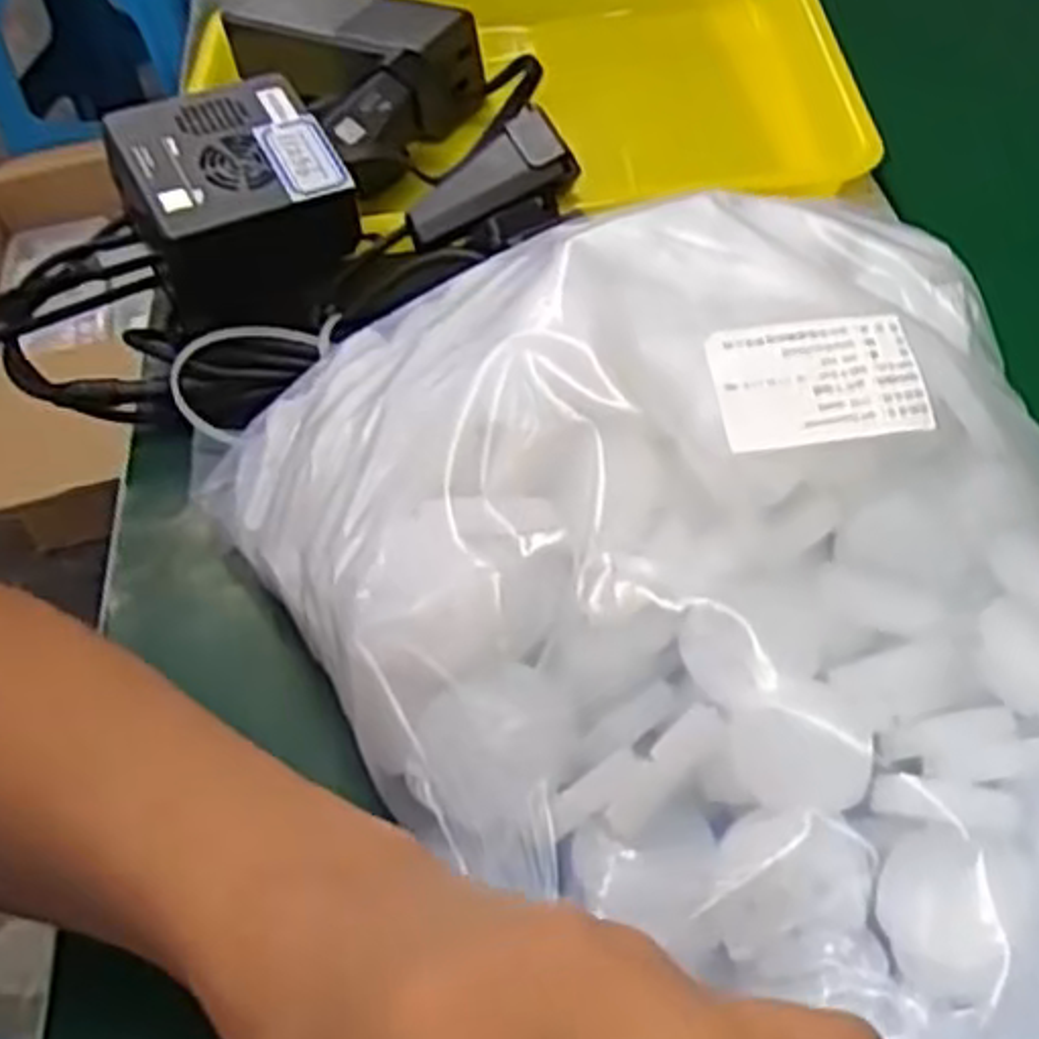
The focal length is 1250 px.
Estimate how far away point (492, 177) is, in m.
0.504
